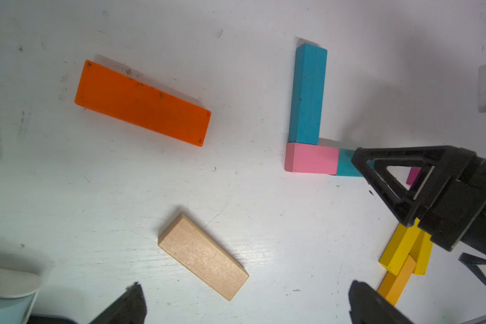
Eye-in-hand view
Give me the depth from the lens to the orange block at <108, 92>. 15 cm
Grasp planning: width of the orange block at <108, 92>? 3 cm
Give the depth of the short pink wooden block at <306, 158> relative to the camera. 22 cm
